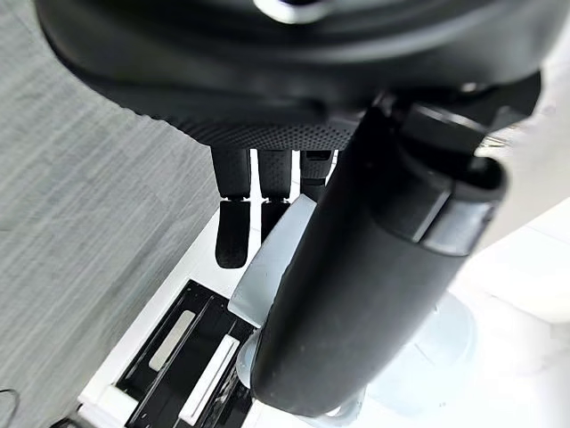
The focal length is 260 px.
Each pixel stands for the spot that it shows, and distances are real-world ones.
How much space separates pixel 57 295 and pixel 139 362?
1.736 feet

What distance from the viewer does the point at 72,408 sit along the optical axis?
3.981 feet

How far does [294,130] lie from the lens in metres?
0.085

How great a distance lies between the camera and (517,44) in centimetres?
3.9

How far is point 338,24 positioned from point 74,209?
106.2 cm

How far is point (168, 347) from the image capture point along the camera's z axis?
1.276m

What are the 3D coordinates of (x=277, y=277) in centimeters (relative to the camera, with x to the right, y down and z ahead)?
(-0.9, 2.3, 12.1)

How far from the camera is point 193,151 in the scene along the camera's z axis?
4.013ft

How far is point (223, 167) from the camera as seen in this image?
0.127 metres

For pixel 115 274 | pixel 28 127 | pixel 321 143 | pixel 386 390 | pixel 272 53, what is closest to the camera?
pixel 272 53

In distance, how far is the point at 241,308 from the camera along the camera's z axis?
0.415ft

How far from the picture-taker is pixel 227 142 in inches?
3.75

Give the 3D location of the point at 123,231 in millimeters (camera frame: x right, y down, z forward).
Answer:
(-690, 18, 1054)

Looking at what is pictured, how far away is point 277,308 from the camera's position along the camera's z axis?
0.063 metres

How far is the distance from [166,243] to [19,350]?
0.635 meters

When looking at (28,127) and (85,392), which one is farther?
(85,392)

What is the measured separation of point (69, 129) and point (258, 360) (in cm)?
93.9

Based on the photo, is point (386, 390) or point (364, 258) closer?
point (364, 258)

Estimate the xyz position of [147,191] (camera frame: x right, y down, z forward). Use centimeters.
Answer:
(-60.6, -14.4, 107.4)

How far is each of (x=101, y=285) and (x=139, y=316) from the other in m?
0.334

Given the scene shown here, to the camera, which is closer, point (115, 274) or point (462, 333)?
point (462, 333)

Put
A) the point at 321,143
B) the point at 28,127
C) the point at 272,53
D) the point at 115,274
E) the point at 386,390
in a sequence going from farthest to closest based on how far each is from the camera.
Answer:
the point at 115,274
the point at 28,127
the point at 386,390
the point at 321,143
the point at 272,53

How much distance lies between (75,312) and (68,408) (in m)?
0.575
